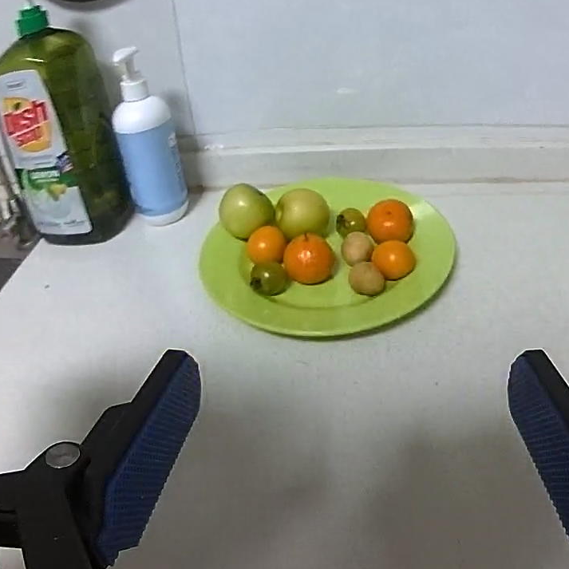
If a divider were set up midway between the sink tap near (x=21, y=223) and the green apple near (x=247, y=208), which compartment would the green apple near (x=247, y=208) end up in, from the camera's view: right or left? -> Right
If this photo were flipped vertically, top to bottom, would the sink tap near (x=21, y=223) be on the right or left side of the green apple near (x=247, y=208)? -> Left
